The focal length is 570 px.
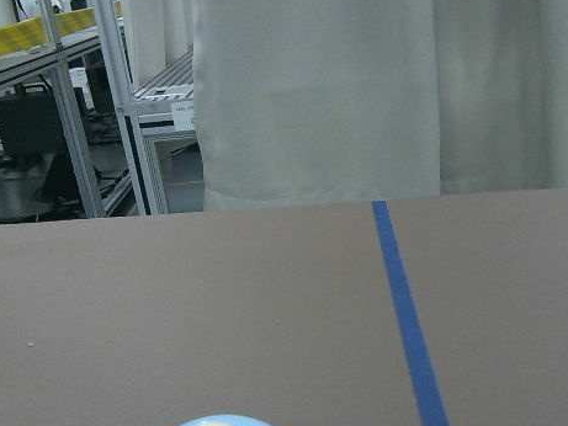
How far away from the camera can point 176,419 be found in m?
0.24

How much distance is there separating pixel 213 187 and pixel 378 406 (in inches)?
31.87

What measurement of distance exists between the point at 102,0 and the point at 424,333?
2.793 feet

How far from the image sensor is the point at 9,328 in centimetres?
32.5

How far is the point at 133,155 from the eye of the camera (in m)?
1.04

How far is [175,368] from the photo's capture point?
0.28 meters

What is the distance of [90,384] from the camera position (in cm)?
27.1

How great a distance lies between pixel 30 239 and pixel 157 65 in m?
0.88

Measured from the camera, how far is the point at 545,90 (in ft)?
2.84

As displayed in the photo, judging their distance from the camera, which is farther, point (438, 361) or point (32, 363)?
point (32, 363)

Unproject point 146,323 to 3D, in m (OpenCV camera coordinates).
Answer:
(-0.078, 0.062, 0.316)

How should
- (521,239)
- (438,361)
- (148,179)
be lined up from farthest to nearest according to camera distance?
(148,179) > (521,239) > (438,361)

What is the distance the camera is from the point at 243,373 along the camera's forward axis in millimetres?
269

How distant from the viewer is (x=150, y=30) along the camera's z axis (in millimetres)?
1225

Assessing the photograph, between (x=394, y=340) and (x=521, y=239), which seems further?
(x=521, y=239)

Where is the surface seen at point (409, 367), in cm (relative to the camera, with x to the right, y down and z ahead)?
(5.7, 7.1, 26.1)

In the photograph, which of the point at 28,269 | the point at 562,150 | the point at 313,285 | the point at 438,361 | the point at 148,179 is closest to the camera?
the point at 438,361

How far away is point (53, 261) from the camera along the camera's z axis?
400 mm

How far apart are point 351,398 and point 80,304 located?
18.2 centimetres

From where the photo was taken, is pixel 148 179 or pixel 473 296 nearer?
pixel 473 296

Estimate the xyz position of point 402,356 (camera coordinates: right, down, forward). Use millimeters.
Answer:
(55, 68, 269)

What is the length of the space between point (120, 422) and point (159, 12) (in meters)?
1.17

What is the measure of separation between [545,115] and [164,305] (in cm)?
74.2
